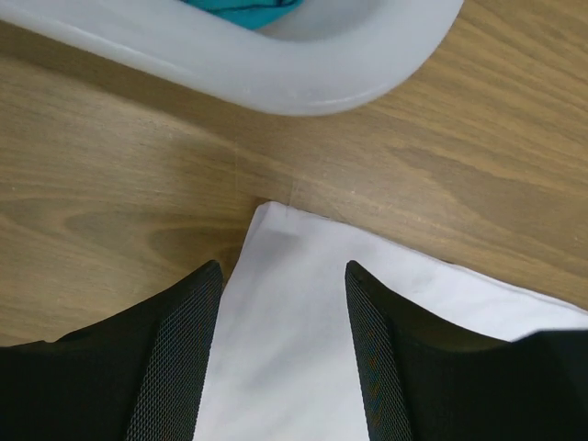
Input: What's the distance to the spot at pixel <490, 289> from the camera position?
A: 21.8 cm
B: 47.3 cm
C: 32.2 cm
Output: A
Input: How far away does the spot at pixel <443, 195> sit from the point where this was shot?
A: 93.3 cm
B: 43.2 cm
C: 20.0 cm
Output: C
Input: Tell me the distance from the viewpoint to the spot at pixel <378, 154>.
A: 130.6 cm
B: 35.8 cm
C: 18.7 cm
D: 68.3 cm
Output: C
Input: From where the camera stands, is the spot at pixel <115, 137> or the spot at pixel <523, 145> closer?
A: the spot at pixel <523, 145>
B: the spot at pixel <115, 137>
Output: B
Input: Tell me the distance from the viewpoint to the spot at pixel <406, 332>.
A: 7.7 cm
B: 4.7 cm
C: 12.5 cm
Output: A
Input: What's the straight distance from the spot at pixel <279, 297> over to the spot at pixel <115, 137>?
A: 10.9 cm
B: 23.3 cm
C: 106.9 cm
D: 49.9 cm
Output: A
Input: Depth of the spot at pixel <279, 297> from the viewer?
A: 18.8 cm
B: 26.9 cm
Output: A
